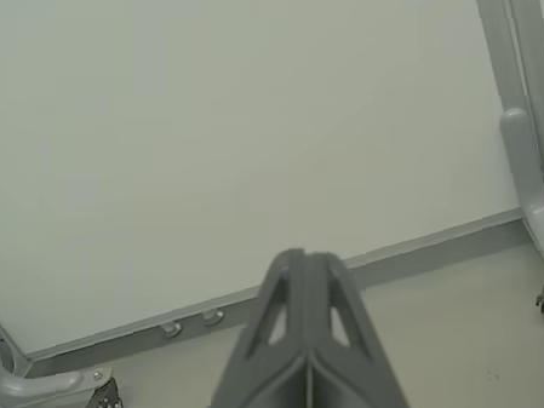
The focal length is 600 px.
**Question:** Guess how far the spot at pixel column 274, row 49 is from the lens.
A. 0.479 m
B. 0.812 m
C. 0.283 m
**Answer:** B. 0.812 m

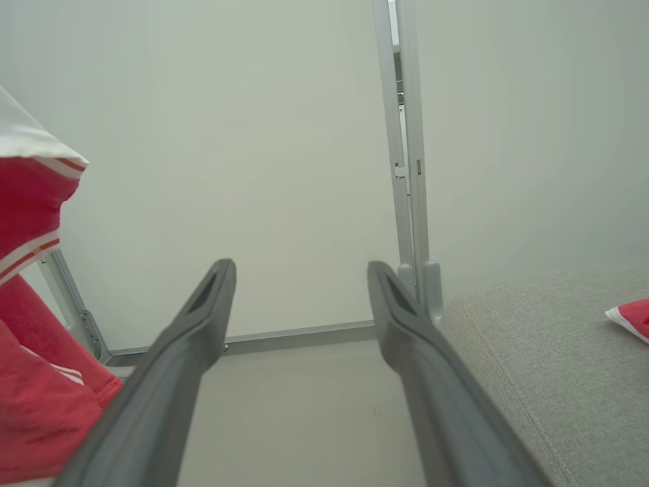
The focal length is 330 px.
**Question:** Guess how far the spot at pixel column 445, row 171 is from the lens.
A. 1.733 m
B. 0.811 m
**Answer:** B. 0.811 m

